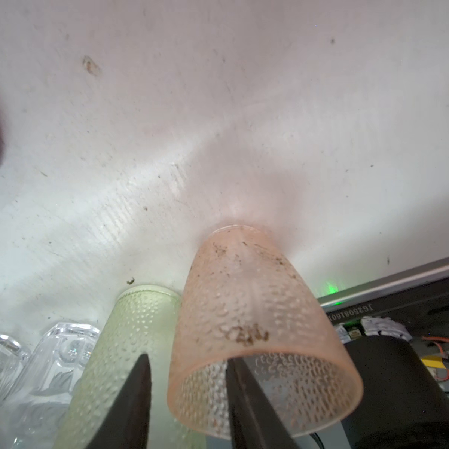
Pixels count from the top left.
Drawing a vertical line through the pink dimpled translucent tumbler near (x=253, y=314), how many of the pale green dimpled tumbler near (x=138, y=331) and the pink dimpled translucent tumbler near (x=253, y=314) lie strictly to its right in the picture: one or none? None
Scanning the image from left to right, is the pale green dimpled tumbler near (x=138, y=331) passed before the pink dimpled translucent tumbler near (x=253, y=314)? Yes
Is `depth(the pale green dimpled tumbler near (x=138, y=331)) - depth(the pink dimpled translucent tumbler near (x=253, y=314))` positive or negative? Positive
